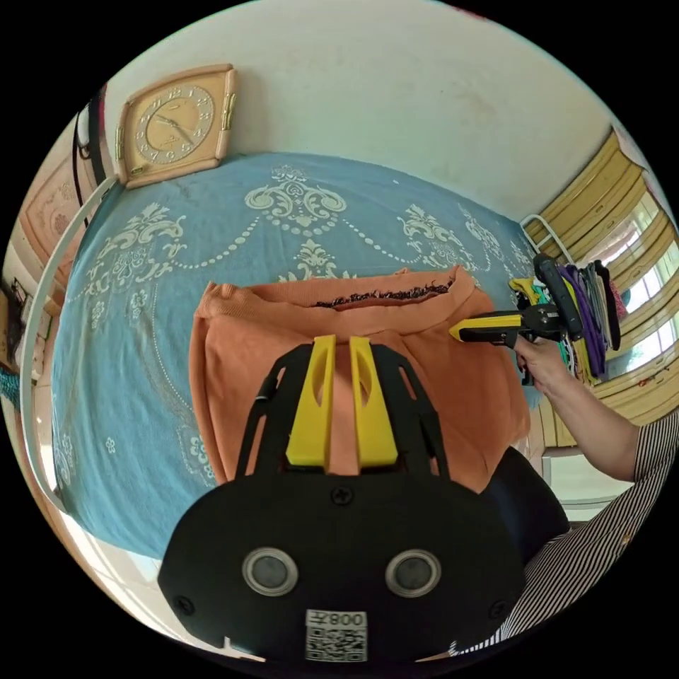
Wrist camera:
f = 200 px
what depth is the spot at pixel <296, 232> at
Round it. 0.40 m
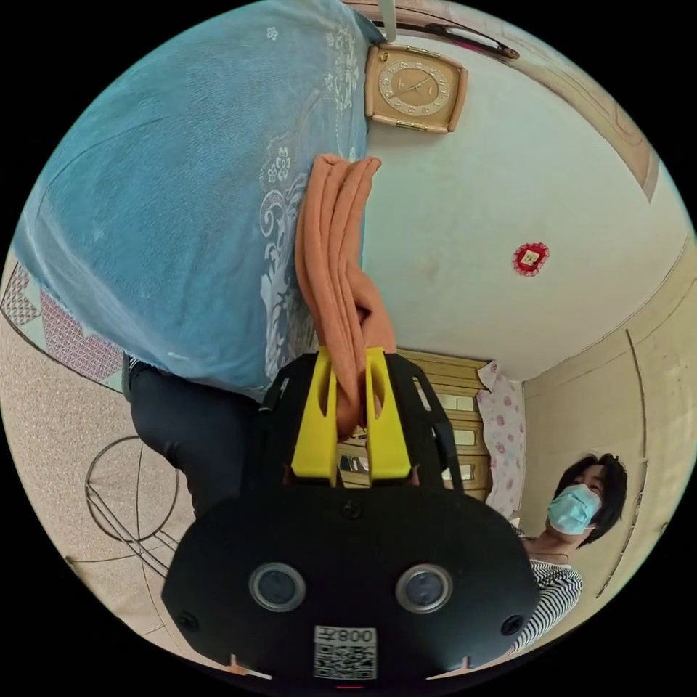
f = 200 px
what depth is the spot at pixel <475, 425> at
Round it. 2.05 m
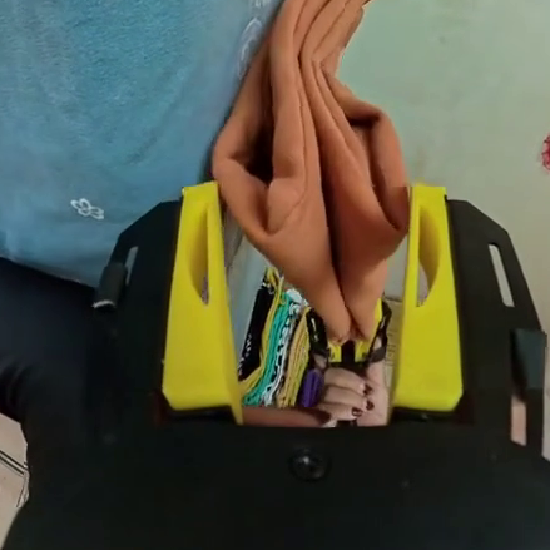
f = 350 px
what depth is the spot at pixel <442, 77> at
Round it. 1.09 m
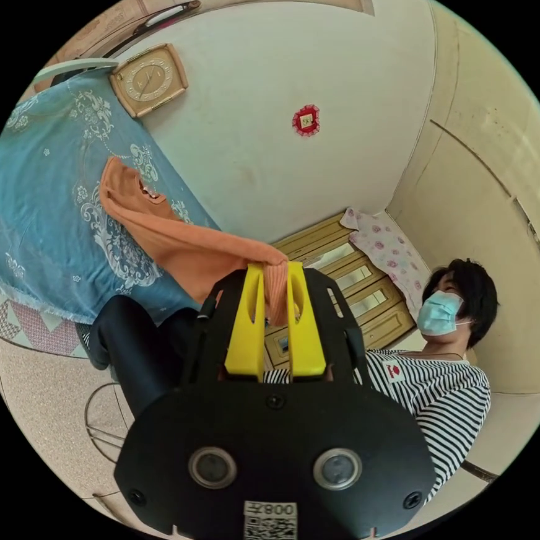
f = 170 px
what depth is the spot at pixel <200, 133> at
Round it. 1.01 m
